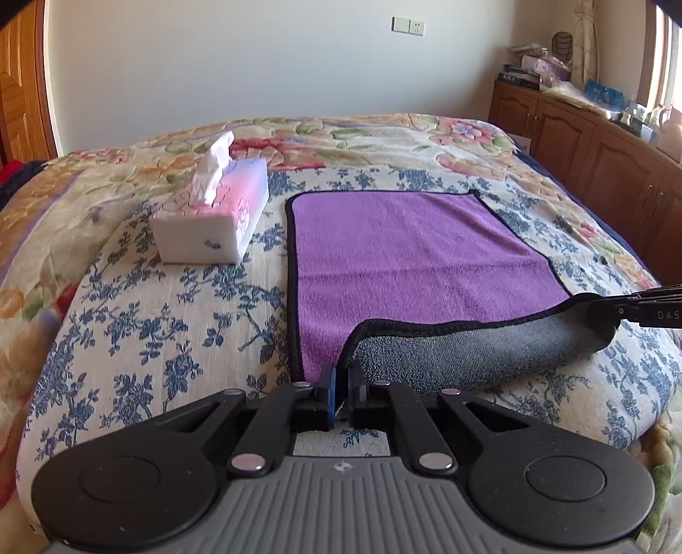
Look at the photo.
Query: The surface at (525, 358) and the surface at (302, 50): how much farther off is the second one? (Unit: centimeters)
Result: 88.9 centimeters
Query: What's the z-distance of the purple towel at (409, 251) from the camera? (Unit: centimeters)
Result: 28.4 centimeters
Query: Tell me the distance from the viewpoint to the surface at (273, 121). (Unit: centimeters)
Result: 67.8 centimeters
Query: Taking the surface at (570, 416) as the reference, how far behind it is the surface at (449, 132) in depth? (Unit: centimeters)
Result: 56.9 centimeters
